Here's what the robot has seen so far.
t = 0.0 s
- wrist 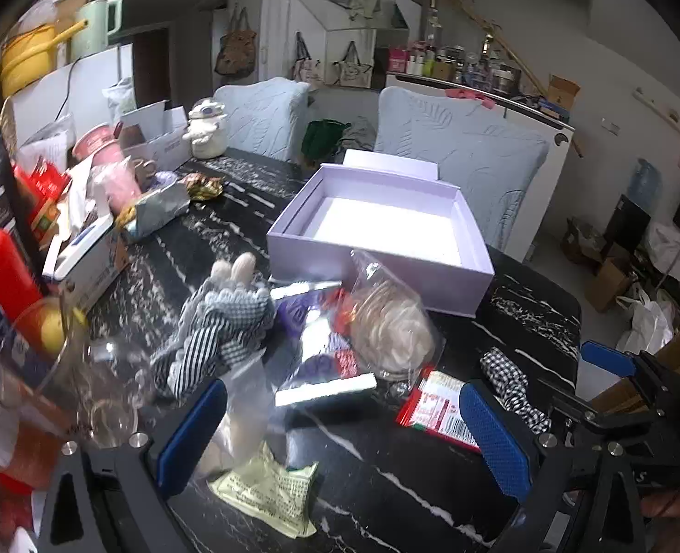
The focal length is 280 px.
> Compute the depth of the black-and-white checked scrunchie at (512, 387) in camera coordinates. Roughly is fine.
Depth: 18 centimeters.
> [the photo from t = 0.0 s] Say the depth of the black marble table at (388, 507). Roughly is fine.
It's about 14 centimeters away.
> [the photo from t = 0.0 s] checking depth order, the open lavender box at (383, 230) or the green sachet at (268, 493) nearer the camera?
The closer one is the green sachet.
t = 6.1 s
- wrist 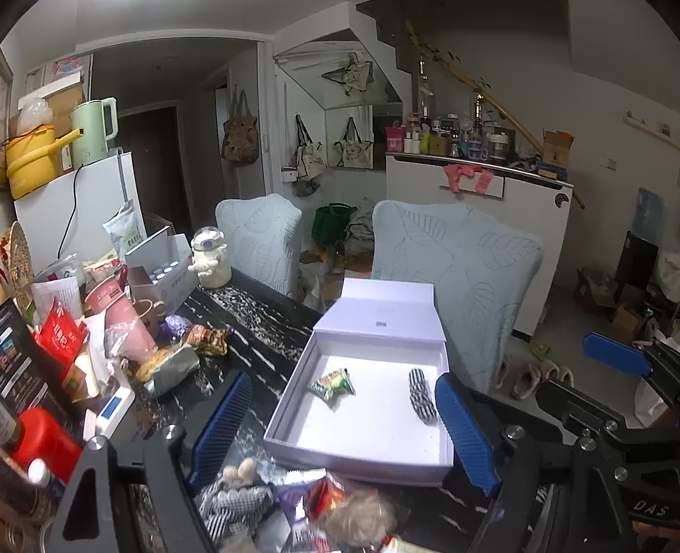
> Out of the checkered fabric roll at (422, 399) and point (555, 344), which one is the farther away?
Point (555, 344), by depth.
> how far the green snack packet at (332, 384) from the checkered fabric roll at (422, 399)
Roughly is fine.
The distance is about 14 centimeters.
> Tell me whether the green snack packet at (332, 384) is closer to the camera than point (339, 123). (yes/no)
Yes
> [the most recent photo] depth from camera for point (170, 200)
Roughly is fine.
328 centimeters, roughly.
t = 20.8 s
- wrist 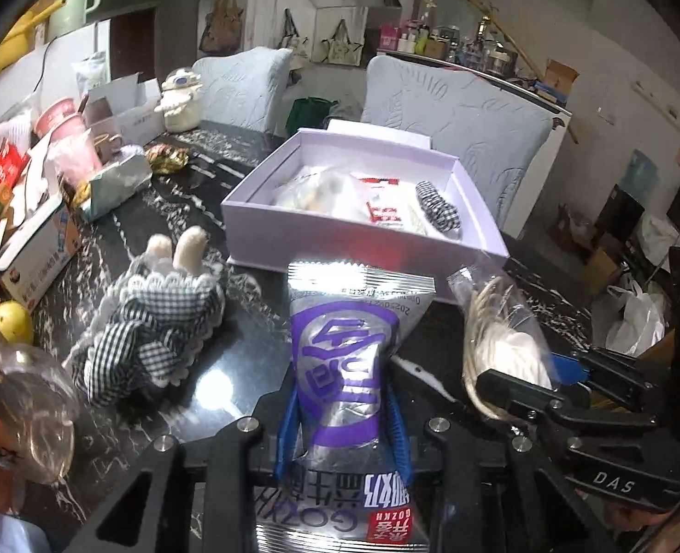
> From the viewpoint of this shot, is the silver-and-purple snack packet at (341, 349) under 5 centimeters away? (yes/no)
No
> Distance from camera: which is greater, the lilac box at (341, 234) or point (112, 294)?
The lilac box at (341, 234) sits farther back.
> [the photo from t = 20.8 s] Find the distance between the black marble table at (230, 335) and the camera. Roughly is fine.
Looks like 18 centimeters.
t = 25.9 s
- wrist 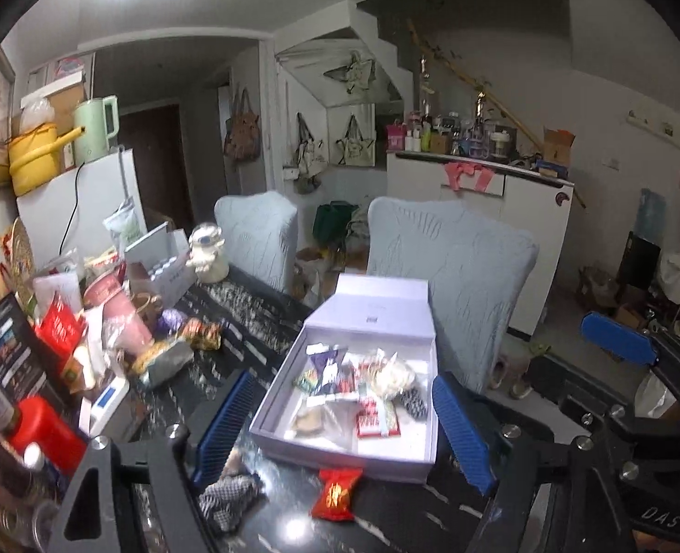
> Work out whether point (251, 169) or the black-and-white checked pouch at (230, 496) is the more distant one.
That's point (251, 169).
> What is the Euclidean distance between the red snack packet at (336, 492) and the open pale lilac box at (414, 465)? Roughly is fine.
Just about 9 centimeters.
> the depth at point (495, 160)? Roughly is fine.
Around 141 centimeters.
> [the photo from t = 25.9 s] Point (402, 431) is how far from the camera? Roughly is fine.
I'd say 34 centimeters.
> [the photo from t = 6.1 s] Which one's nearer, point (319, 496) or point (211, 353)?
That would be point (319, 496).
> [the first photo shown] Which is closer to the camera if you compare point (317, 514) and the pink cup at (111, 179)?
I'd say point (317, 514).
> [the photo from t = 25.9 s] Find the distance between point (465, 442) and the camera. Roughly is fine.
It's about 7 centimeters away.
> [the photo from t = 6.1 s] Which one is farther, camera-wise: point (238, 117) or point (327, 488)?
Point (238, 117) sits farther back.
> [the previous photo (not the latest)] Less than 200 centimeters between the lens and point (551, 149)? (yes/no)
Yes
